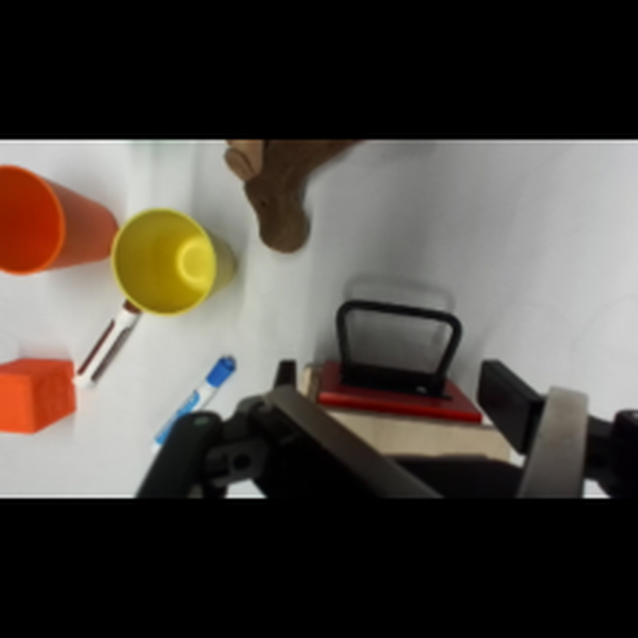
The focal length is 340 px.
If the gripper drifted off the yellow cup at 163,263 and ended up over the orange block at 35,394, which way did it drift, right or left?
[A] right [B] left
[B]
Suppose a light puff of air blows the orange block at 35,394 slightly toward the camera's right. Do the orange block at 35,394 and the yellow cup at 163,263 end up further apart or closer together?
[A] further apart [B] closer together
[B]
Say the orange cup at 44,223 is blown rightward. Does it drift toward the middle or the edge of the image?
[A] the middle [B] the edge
[A]
